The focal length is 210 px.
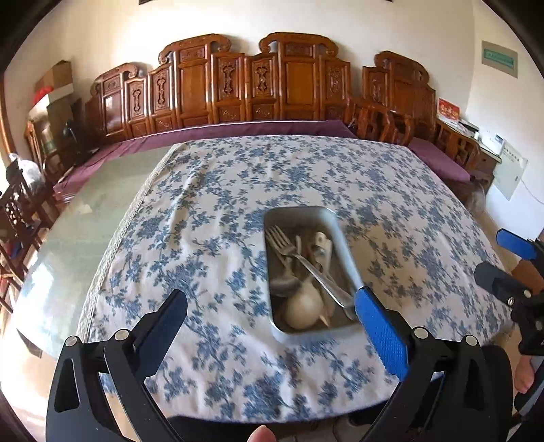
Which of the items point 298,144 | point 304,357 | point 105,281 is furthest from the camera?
point 298,144

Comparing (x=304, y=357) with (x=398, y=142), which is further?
(x=398, y=142)

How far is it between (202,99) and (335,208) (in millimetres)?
1257

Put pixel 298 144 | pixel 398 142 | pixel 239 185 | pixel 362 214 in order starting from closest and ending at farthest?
pixel 362 214 < pixel 239 185 < pixel 298 144 < pixel 398 142

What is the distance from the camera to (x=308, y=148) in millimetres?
652

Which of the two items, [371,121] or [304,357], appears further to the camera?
[371,121]

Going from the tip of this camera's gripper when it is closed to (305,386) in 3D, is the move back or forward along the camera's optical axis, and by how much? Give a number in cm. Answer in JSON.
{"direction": "forward", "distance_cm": 7.4}

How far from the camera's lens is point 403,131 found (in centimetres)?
87.6

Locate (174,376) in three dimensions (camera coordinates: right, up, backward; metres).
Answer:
(-0.128, -0.192, -0.206)

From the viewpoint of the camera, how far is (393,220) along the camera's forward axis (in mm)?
412

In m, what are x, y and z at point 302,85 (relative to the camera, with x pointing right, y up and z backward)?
(0.205, 0.959, -1.126)

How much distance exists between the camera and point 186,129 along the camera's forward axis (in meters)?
1.186

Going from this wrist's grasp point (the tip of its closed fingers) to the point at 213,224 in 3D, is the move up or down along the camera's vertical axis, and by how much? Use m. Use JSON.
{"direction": "up", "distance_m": 0.049}

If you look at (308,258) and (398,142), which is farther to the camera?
(398,142)

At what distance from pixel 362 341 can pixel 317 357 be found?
69mm

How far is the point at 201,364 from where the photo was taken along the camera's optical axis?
0.222 m

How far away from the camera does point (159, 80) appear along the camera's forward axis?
1029mm

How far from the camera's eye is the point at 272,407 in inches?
7.30

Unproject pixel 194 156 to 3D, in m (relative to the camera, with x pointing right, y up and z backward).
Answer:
(-0.250, 0.243, -0.614)

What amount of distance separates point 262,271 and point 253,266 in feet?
0.064

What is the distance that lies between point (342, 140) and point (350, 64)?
90.3 centimetres

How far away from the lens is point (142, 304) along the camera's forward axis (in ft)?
0.902

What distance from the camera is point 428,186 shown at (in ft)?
1.730

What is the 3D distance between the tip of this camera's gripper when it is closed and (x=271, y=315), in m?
0.113

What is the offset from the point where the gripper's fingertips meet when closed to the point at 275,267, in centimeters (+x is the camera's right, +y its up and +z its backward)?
(0.6, -2.3, -19.7)

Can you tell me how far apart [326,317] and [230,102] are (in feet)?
4.522

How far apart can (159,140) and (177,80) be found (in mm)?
465
